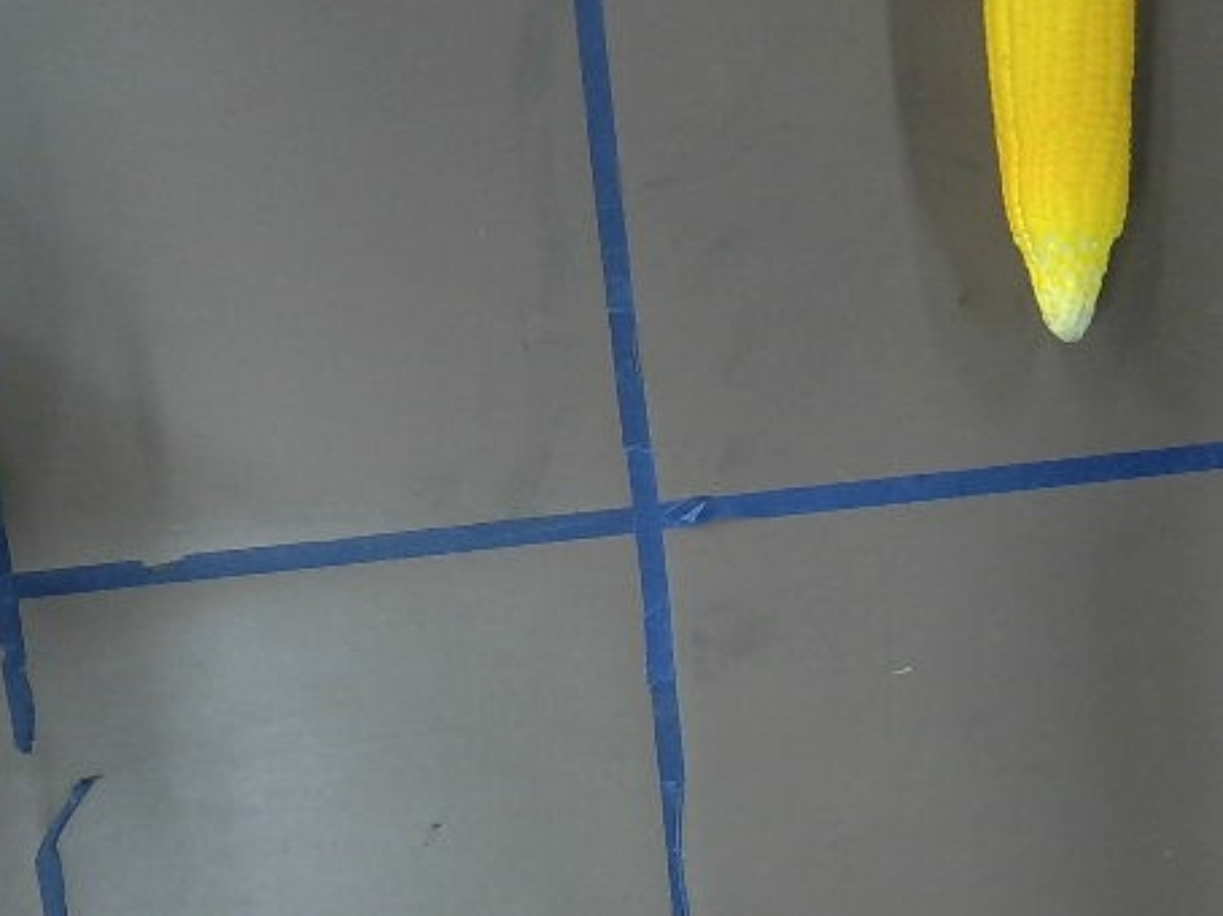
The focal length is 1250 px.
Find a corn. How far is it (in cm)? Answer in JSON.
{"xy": [1057, 17], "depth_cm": 40.1}
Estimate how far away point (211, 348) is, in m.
0.46
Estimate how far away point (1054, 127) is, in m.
0.41
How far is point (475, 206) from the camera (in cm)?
44.9
